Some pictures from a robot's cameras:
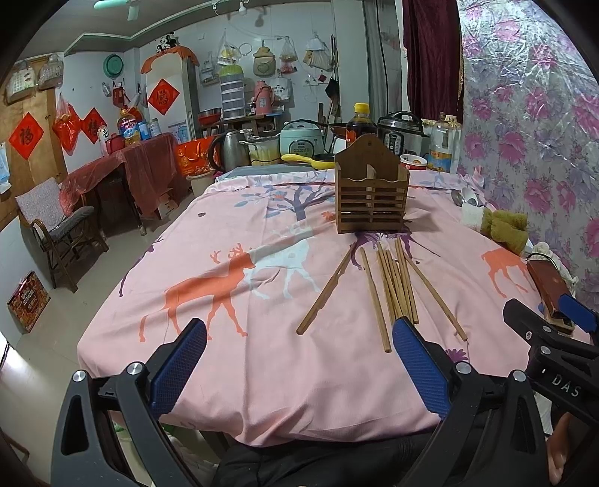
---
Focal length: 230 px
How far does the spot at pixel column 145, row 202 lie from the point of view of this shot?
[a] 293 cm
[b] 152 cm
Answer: [b]
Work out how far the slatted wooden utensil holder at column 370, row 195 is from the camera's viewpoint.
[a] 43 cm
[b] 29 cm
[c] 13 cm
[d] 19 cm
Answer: [a]
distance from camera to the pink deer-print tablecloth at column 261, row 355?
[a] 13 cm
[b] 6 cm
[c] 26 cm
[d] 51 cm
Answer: [c]
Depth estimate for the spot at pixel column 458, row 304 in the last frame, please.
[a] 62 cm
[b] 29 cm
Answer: [b]
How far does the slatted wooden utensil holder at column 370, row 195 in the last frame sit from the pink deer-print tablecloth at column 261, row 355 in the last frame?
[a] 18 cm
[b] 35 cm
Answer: [b]
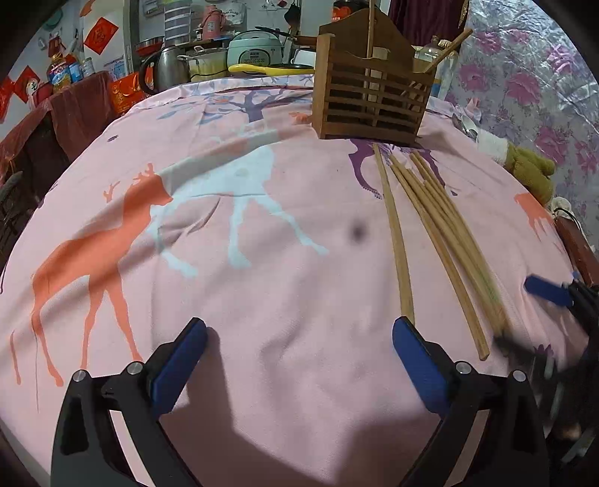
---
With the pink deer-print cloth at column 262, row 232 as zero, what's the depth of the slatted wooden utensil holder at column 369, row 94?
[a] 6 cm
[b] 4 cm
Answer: [a]
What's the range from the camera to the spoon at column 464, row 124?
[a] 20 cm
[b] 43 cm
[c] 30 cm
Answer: [b]
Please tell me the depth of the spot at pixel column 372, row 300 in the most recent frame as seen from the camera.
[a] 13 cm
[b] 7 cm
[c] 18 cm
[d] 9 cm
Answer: [a]
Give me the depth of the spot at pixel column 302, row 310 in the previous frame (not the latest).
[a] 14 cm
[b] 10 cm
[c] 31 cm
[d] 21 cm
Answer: [c]
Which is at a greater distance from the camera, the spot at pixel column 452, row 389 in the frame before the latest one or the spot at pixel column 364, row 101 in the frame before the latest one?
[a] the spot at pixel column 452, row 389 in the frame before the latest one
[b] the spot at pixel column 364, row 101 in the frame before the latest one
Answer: [b]
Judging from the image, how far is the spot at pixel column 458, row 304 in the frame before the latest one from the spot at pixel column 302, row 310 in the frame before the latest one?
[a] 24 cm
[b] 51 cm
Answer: [a]
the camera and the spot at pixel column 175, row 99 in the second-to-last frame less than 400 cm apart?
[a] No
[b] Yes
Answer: [b]
